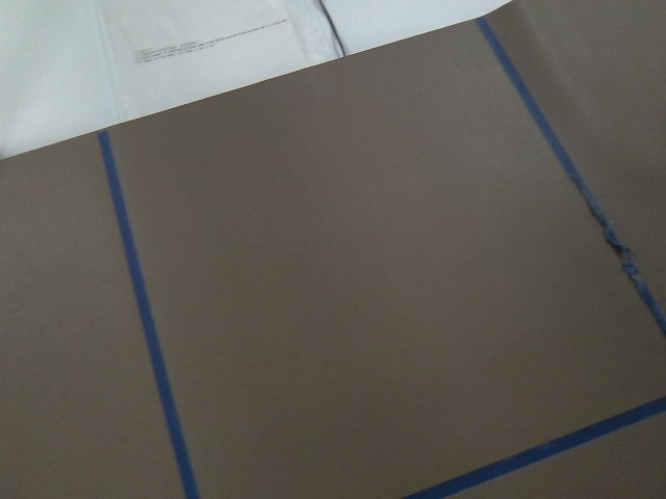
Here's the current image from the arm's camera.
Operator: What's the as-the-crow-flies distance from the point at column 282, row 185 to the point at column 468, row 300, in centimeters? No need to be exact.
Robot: About 19cm.
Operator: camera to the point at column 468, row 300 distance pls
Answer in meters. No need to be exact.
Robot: Roughly 0.41m.
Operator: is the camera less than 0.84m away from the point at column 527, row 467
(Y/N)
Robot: Y
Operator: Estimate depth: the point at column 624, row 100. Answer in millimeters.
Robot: The point at column 624, row 100 sits about 468mm away.
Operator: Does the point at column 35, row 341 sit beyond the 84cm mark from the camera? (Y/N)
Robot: N
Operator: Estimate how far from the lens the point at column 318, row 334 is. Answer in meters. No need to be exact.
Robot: It's about 0.40m away.
